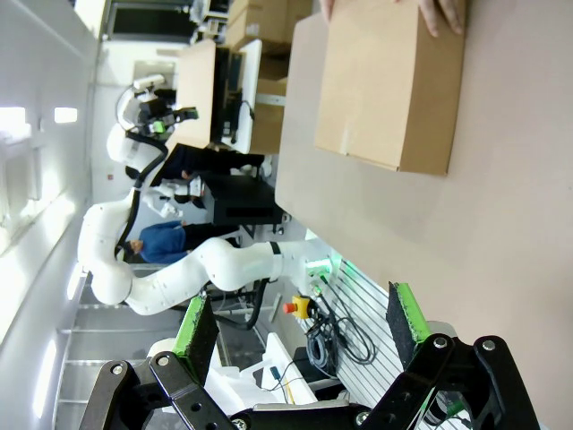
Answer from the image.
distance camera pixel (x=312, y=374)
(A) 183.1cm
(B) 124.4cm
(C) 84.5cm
(B) 124.4cm
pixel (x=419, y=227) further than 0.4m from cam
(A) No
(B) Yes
(B) Yes
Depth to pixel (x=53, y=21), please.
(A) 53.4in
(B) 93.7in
(B) 93.7in
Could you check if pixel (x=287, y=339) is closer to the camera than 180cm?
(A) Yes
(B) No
(B) No
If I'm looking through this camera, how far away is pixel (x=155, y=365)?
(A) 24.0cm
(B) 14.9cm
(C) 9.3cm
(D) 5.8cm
(C) 9.3cm
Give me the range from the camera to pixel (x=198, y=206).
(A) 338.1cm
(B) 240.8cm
(A) 338.1cm
